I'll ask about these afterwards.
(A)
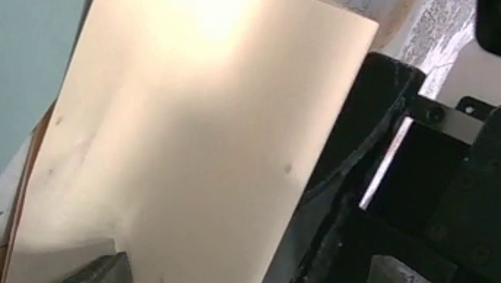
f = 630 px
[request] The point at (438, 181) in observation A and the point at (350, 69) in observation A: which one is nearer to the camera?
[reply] the point at (350, 69) in observation A
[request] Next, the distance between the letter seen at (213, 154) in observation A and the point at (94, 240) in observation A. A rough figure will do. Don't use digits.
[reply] three centimetres
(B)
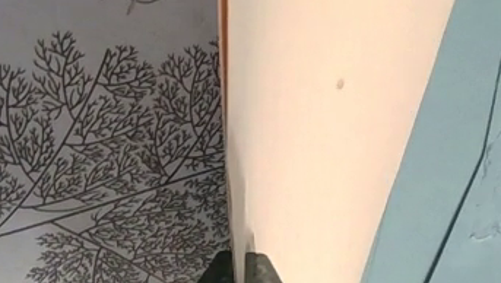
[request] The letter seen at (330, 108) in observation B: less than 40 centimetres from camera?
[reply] yep
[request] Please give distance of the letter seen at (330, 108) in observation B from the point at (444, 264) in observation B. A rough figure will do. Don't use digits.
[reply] eight centimetres
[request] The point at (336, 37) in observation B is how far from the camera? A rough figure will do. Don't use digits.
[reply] fourteen centimetres
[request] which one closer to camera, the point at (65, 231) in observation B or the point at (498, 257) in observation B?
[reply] the point at (65, 231) in observation B
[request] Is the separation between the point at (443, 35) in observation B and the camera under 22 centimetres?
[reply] yep
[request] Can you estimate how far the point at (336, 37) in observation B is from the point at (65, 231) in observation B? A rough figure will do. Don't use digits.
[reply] eight centimetres
